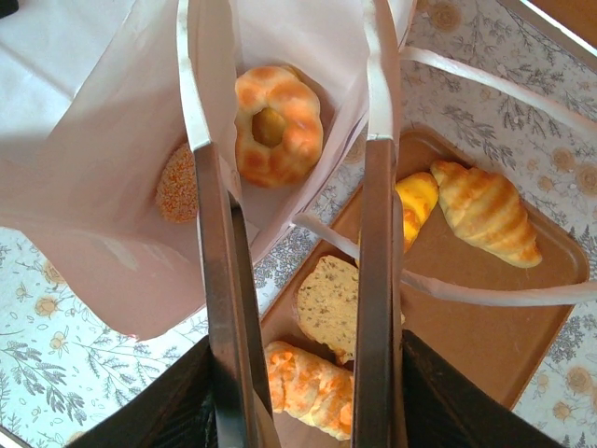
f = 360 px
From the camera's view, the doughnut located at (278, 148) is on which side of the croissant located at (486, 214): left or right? left
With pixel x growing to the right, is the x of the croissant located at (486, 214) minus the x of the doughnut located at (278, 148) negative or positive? positive
